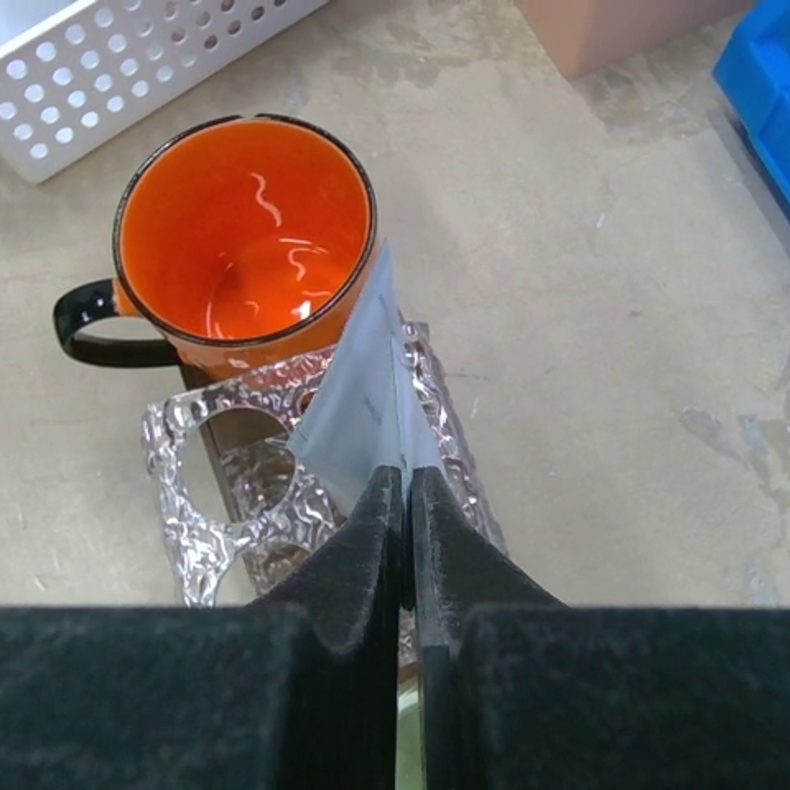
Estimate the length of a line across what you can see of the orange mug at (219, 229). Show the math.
Real size ≈ 9.0 cm
Edge pixels: (203, 369), (232, 118)
Apparent size = sqrt((232 - 203)^2 + (369 - 118)^2) = 253 px
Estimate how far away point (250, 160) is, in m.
0.267
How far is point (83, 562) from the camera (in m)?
0.320
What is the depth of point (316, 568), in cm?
9.0
